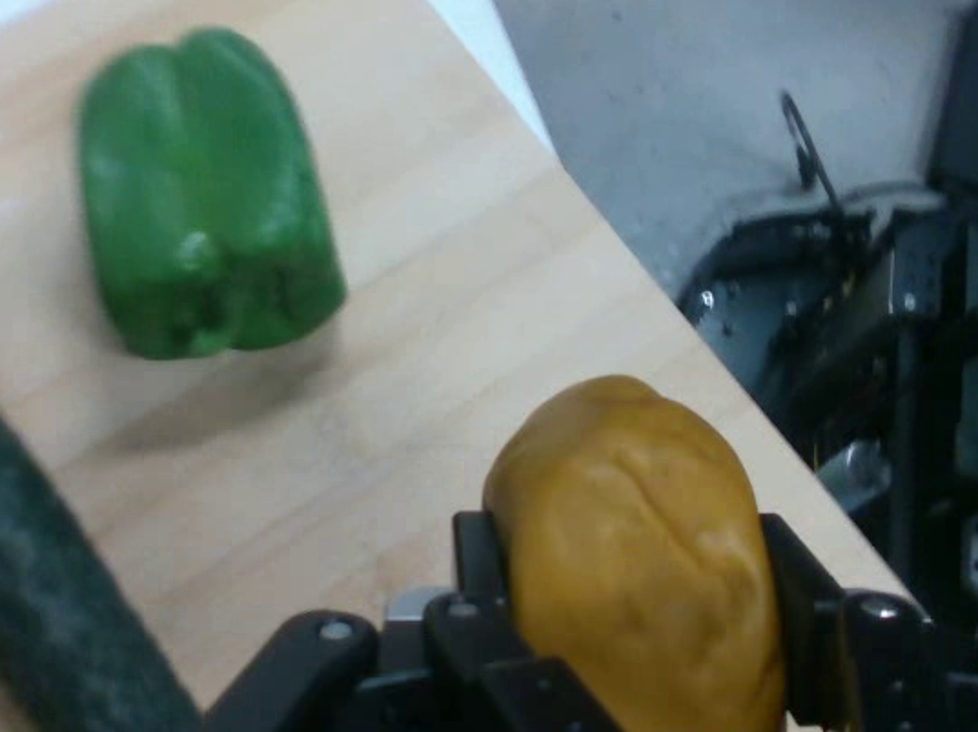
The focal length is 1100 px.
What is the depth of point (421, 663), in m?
0.136
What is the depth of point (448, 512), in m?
0.314
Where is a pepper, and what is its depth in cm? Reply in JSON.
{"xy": [203, 192], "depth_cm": 27.1}
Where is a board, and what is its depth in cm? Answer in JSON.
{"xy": [399, 392], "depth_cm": 32.4}
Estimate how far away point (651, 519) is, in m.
0.158
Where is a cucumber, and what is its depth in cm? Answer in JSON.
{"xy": [0, 561], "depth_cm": 26.8}
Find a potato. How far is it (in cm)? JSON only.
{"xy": [640, 561], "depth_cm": 15.5}
